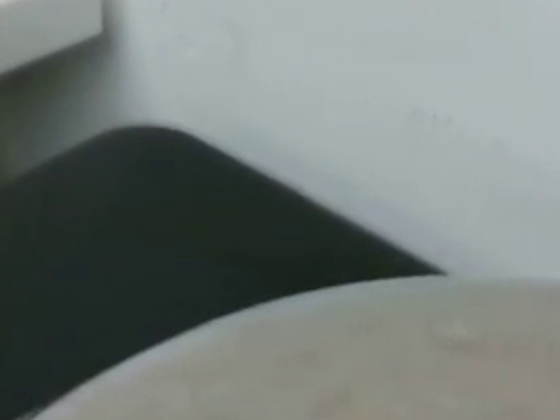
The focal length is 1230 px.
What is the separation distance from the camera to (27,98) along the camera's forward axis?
0.676 metres

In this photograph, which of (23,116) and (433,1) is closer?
(433,1)

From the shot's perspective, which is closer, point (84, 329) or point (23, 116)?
point (84, 329)

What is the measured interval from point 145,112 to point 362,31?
15.7 centimetres

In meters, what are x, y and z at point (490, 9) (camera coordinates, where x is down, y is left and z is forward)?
(-0.069, -0.072, 0.435)

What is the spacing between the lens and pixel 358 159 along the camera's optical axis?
1.676 ft

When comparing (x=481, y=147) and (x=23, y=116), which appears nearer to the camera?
(x=481, y=147)

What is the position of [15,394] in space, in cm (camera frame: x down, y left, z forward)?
(5.9, 8.4, 38.6)

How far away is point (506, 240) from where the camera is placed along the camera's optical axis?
474 mm

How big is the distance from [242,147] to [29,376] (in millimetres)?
196

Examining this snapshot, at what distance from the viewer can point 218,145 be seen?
0.571m

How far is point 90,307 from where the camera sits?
423mm

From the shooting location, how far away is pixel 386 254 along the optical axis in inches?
18.11

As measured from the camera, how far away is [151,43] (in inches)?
22.76

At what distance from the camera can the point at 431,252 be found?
50.1 cm

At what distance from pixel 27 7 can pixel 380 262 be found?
21.5 cm

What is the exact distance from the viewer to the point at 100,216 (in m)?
0.465

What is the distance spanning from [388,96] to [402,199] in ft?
0.143

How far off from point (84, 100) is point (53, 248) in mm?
204

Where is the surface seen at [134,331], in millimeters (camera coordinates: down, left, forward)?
(41, 49, 415)
